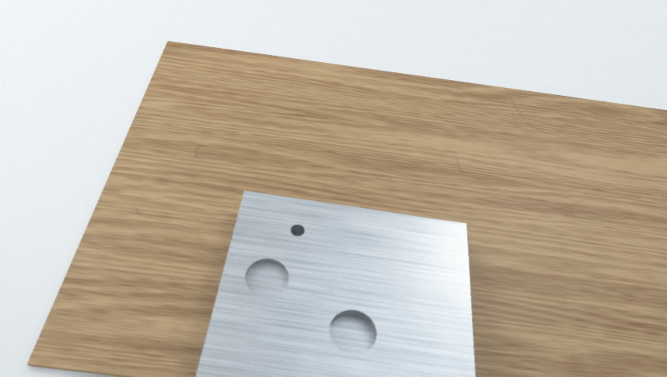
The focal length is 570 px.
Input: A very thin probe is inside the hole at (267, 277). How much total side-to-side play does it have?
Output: Roughly 2.0 cm.
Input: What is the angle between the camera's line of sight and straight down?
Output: Roughly 40 deg.
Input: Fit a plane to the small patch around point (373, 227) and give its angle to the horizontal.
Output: Roughly 0 deg.
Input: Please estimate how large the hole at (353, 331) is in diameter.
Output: Roughly 2.1 cm.
